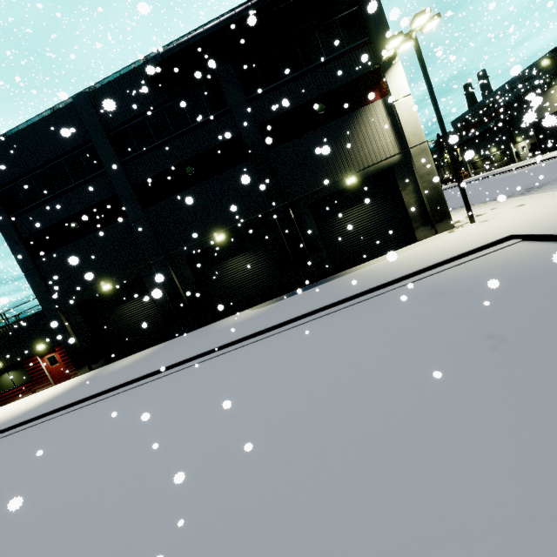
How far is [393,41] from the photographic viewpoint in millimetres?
13336

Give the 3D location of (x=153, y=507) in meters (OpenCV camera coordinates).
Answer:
(-2.14, 3.94, 4.78)

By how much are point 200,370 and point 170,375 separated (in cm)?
185

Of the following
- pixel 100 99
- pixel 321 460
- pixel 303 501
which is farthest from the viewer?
pixel 100 99

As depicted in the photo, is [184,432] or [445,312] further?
[445,312]

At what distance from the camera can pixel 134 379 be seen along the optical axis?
12.3 metres

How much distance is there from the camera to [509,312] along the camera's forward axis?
19.8 ft

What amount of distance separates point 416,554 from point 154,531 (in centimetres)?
382

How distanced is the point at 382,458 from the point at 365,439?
46 centimetres

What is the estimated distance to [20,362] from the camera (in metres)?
19.0

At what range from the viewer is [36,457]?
897cm

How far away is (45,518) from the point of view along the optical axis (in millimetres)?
5742

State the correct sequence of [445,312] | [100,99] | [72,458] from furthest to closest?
1. [100,99]
2. [72,458]
3. [445,312]

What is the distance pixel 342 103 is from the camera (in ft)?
49.0

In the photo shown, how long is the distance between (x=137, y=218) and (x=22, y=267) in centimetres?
828

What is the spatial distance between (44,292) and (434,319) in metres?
21.5

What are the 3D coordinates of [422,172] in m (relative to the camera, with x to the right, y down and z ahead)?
(7.78, -5.71, 15.04)

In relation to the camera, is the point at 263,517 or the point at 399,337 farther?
the point at 399,337

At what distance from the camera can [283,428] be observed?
5402mm

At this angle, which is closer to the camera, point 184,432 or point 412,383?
point 412,383

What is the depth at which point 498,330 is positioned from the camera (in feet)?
18.4

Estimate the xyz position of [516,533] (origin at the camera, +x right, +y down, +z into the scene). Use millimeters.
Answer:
(2230, 2385, 2609)

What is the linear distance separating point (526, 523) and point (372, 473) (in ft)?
5.18
